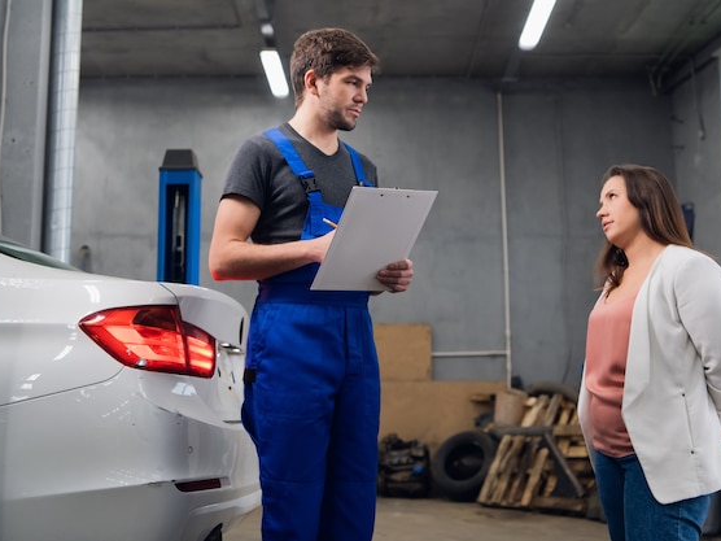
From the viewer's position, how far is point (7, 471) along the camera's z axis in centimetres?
178

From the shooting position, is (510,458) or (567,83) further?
(567,83)

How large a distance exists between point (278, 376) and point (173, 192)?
3.76 m

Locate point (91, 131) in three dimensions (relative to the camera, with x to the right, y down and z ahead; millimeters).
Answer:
(-3171, -1635, 9020)

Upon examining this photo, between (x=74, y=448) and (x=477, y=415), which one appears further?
(x=477, y=415)

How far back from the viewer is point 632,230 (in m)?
2.15

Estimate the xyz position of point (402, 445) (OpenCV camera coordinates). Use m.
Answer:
(0.43, 1.80, 7.86)

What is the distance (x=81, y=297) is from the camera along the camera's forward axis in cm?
193

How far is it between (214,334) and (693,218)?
21.8 ft

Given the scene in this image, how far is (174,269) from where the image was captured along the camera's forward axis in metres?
5.13

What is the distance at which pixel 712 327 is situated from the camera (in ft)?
6.02

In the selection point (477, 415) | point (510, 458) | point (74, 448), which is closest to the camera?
point (74, 448)

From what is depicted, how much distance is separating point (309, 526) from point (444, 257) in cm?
723

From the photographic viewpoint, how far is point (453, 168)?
29.4 ft

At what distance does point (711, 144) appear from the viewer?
26.4 feet

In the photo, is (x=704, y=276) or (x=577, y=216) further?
(x=577, y=216)

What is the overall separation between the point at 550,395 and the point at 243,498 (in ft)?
20.6

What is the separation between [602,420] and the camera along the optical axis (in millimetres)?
2038

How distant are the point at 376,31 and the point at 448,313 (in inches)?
126

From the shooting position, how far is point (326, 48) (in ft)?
6.47

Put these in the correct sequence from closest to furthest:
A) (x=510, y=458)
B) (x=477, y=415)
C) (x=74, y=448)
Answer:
(x=74, y=448) < (x=510, y=458) < (x=477, y=415)

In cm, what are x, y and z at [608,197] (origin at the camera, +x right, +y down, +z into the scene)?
(72, -21, 219)

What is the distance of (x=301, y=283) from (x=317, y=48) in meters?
0.63
